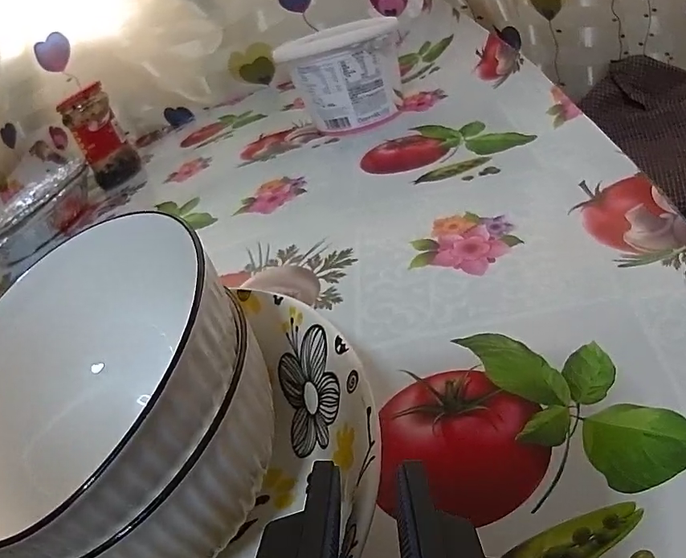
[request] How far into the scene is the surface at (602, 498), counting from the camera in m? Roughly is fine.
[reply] 0.13
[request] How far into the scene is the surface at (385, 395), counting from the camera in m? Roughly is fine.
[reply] 0.19
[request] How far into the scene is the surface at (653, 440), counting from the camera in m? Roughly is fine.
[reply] 0.14
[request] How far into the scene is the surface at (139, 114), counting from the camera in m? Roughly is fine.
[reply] 0.70
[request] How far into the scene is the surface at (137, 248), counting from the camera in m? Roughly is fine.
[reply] 0.16
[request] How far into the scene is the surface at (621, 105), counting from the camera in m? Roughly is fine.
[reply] 0.57
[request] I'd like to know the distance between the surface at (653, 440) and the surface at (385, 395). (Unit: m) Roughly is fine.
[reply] 0.11
